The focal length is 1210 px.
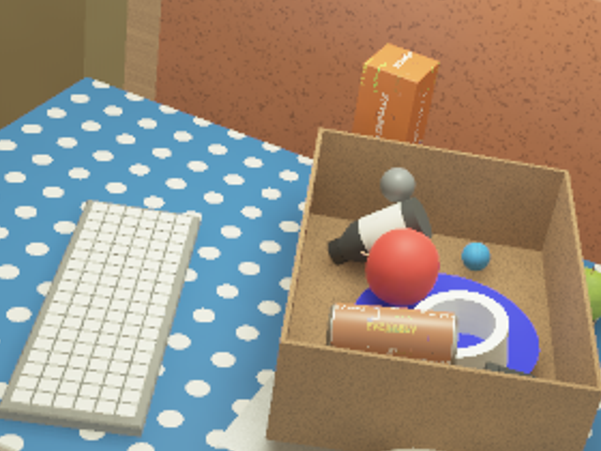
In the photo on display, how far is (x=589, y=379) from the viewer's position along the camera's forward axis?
1127 mm

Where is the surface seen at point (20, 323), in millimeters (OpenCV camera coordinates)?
(-279, 99, 1254)

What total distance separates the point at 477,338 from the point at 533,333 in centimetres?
6.1

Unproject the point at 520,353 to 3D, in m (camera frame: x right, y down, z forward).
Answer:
(0.236, 0.138, 1.280)

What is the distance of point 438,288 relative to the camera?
135.9 centimetres

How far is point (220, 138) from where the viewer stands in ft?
5.272

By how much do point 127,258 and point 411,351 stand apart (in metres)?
0.373

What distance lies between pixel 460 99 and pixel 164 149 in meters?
0.423

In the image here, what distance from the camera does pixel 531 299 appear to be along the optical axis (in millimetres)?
1390

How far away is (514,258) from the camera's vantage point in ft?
4.776

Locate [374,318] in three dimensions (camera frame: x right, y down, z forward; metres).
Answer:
(0.069, 0.087, 1.123)

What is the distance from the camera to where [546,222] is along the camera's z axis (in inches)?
57.18

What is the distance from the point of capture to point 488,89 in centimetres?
166.5

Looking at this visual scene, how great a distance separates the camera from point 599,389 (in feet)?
3.559

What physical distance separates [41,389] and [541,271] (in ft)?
2.003

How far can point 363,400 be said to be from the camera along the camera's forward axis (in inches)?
43.93
